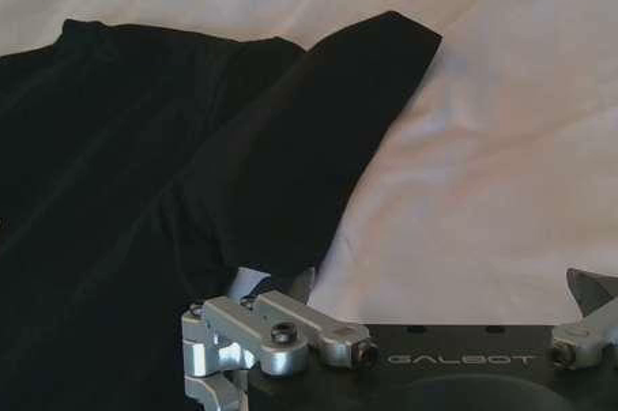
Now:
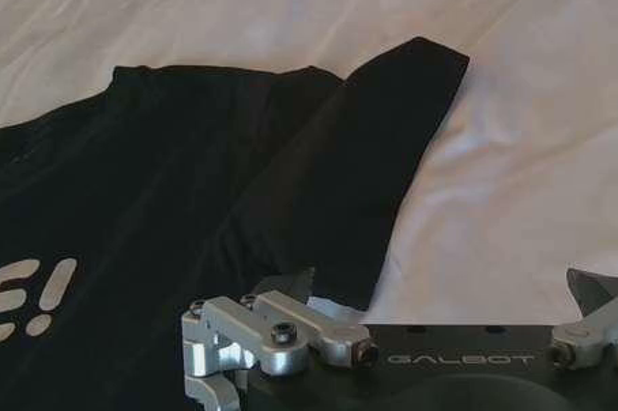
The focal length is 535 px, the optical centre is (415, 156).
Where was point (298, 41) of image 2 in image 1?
[267, 12]
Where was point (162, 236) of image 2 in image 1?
[96, 197]
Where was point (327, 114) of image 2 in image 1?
[287, 82]
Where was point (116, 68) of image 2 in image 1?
[67, 22]
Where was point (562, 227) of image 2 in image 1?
[524, 216]
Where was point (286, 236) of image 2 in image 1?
[230, 204]
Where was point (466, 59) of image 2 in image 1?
[438, 37]
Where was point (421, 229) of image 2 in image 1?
[375, 208]
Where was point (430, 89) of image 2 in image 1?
[399, 65]
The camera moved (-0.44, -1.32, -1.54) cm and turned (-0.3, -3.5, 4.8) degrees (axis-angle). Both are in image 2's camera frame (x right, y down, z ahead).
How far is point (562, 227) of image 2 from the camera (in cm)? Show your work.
Same point in image 1: (524, 216)
Lens distortion: small
Without the rotation = (524, 216) rotated by (0.3, 3.5, -4.8) degrees = (563, 203)
Parallax in y = 203 - 227 = -24 px
Pixels from centre = 203 - 156 = 47 px
Depth = (focal length · move down - pixels from centre · move ahead) / parallax = (535 · (-1.32) - 47 · (-1.54)) / (-24) = (-706.2 - (-72.38)) / (-24) = -633.82 / (-24) = 26.4 cm
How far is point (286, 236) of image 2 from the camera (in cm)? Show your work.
Same point in image 1: (230, 204)
Lens distortion: small
Without the rotation = (230, 204) rotated by (0.3, 3.5, -4.8) degrees = (270, 214)
Parallax in y = 214 - 236 = -22 px
Pixels from centre = 214 - 156 = 58 px
Depth = (focal length · move down - pixels from centre · move ahead) / parallax = (535 · (-1.32) - 58 · (-1.54)) / (-22) = (-706.2 - (-89.32)) / (-22) = -616.88 / (-22) = 28.0 cm
